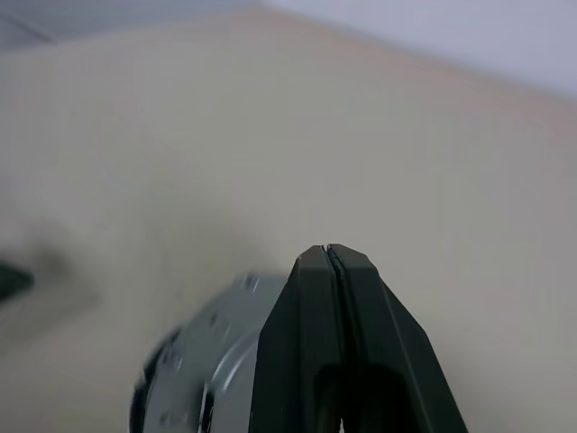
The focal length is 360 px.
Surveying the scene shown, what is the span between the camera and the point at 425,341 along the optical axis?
0.212 feet

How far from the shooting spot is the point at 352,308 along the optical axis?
66mm

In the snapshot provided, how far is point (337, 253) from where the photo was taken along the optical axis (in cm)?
8.3

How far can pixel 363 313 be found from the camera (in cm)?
6.5

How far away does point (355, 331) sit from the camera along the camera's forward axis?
6.3 centimetres
